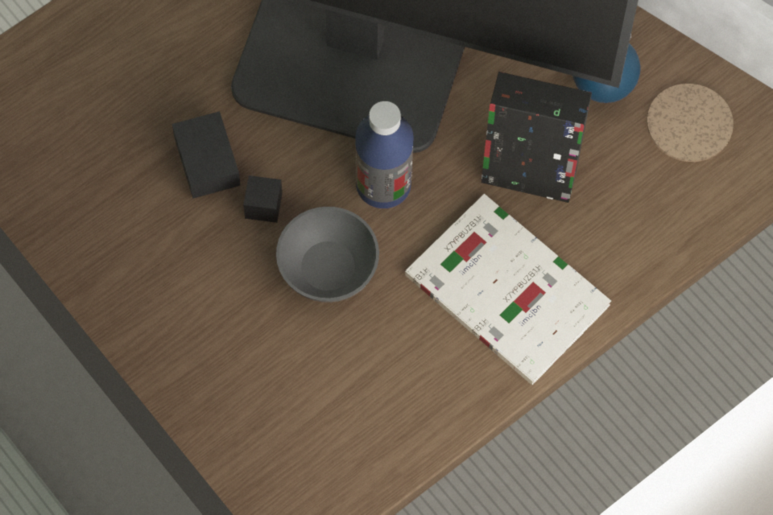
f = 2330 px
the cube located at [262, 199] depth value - 2.34 m
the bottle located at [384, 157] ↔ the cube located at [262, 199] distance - 0.15 m
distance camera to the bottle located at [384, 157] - 2.27 m
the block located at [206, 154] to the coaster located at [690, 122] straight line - 0.50 m
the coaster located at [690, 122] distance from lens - 2.41 m
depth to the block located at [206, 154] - 2.36 m
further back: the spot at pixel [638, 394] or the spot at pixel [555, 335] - the spot at pixel [638, 394]
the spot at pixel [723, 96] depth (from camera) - 2.43 m
